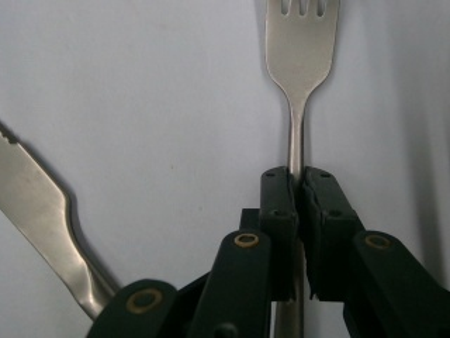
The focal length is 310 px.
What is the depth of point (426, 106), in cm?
10.6
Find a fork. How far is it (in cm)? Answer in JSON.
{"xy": [300, 30], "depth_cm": 10.4}
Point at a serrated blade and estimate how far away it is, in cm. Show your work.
Pixel: (14, 179)
Edges: (13, 223), (57, 186)
Span in pixels = √((57 − 13)² + (223 − 186)²) = 57 px
True span ≈ 2.0 cm
Depth = focal length × true span ÷ span in pixels = 310 × 2.0 ÷ 57 = 10.9 cm
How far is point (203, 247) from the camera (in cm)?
10.8
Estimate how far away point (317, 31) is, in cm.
10.4
